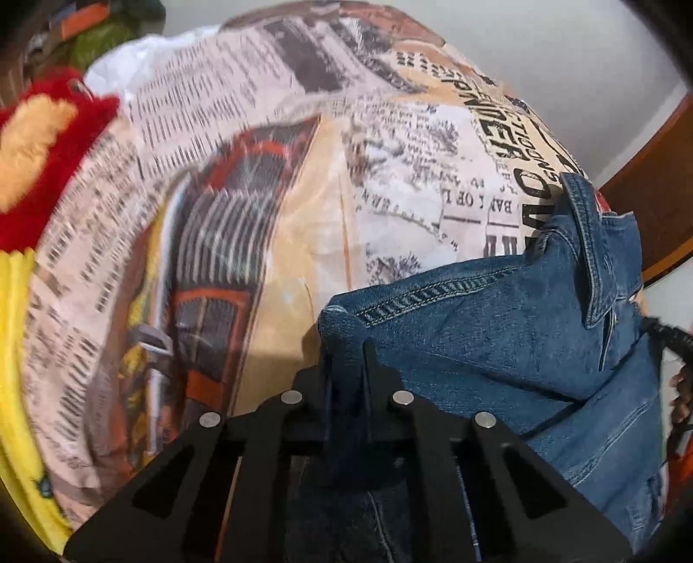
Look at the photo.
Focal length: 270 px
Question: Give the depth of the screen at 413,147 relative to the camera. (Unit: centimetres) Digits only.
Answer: no screen in view

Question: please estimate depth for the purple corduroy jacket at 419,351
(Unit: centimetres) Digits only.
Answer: not found

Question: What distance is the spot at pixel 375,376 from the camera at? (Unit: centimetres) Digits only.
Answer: 9.0

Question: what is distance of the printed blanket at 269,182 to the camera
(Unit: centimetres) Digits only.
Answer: 14.2

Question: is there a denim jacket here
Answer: yep

